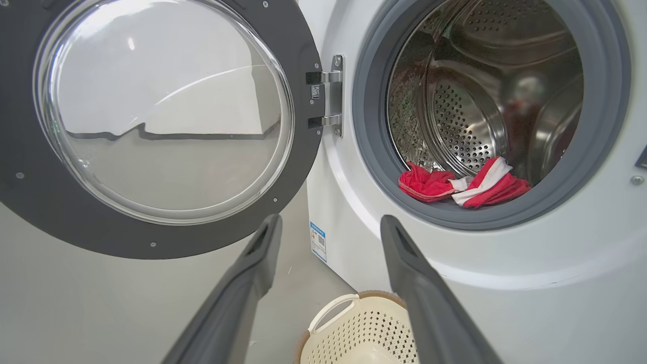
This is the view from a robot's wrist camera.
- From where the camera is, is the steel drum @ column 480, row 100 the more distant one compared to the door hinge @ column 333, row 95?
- yes
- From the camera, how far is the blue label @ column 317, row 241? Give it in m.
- 0.696 m or so.
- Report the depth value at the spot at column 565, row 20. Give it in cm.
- 20.6 cm or so.
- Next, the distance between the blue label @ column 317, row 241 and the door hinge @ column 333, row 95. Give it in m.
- Estimated: 0.391 m.
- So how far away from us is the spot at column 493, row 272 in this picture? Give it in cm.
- Approximately 34.2 cm.
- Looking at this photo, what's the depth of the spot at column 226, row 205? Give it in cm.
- Somewhere near 41.4 cm.
